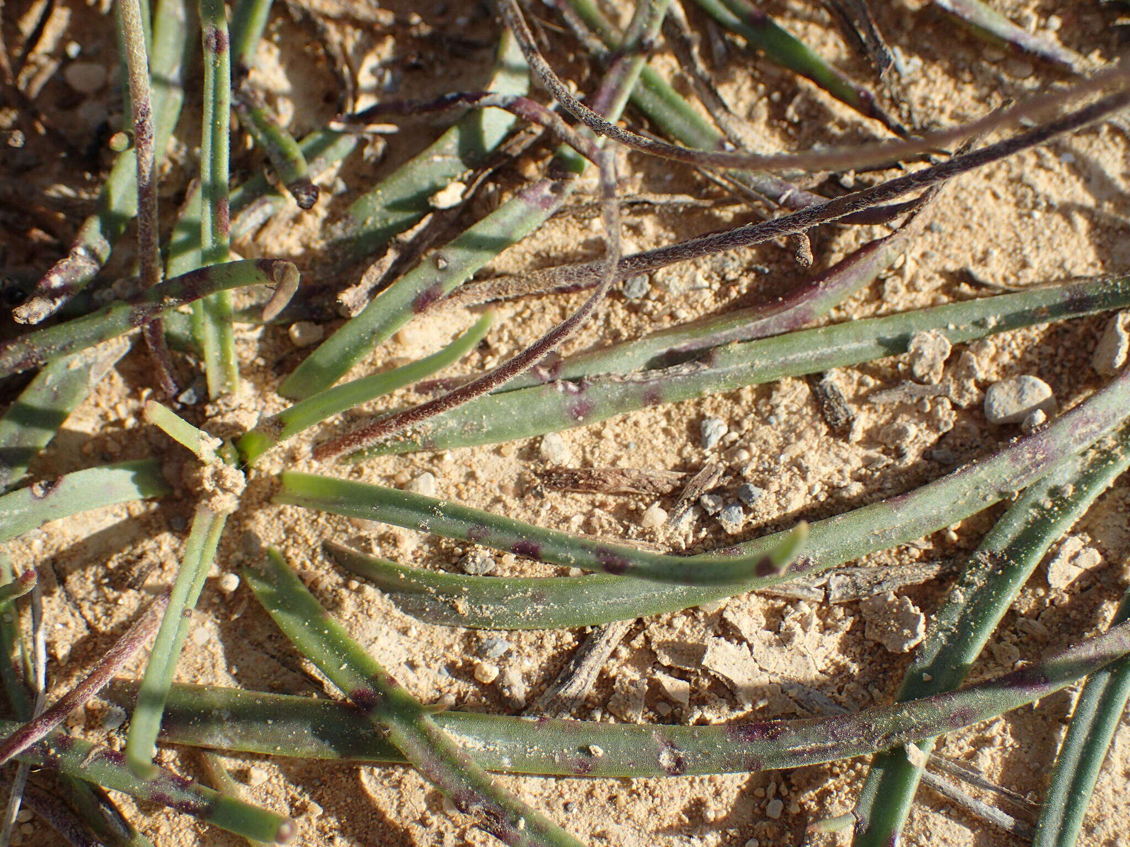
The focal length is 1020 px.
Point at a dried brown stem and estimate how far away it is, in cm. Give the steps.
Position in the image: (523, 356)
Edge pixels: (316, 457), (618, 227)
Size in pixels = √((618 − 316)² + (457 − 227)²) = 380 px
Real size ≈ 3.8 cm
Distance = focal length × real size ÷ size in pixels = 1020 × 3.8 ÷ 380 = 10.2 cm
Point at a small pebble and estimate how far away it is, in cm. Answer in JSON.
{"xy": [1017, 398], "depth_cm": 11.9}
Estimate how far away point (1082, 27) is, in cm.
13.7
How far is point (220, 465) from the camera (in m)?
0.112
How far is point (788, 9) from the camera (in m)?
0.139
